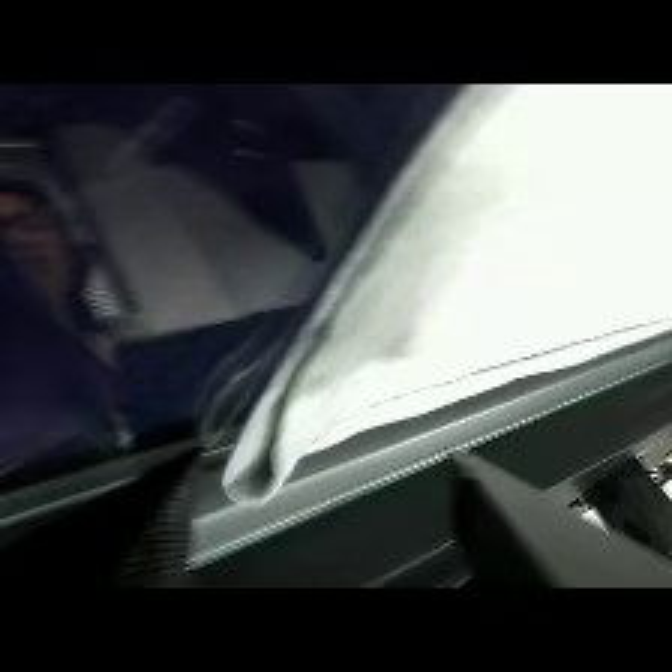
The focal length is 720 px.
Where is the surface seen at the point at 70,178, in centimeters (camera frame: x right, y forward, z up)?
(-3.6, 10.6, 2.5)

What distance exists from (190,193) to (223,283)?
0.072 ft

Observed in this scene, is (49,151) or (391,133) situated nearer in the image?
(49,151)

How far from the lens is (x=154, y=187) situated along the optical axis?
0.114 meters

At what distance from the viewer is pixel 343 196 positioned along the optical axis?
13.9 cm

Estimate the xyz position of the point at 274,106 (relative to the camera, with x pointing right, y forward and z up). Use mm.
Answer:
(-6, 115, 39)

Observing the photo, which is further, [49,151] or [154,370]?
[154,370]

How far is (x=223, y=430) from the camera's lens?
0.534 ft

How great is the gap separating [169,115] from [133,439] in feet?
0.225

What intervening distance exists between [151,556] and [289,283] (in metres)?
0.059

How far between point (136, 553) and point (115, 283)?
0.044 meters

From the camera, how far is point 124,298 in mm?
125

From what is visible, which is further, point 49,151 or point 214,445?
point 214,445

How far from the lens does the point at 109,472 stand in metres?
0.149

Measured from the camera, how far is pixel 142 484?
128 millimetres

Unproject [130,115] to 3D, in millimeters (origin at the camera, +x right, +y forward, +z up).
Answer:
(-27, 104, 34)

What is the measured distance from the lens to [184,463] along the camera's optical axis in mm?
142

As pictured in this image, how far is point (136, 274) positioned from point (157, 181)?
0.058 feet

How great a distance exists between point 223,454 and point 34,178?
0.068m

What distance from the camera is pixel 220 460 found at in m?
0.145

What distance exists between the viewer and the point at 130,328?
130 mm
